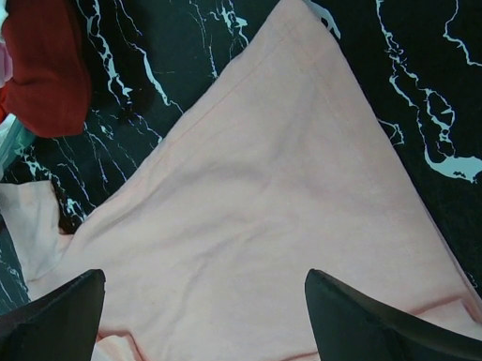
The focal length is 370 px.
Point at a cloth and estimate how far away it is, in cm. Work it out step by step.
Pixel: (49, 96)
Endpoints: (13, 69), (84, 66)
Span in the image = sqrt((84 - 13)^2 + (69 - 66)^2) = 71 px
Actual span: about 5.9 cm
Depth = focal length * actual span / span in the image = 370 * 5.9 / 71 = 30.7 cm
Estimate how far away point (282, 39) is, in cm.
24.9
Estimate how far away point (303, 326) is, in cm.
33.1
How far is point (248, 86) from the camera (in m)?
0.277
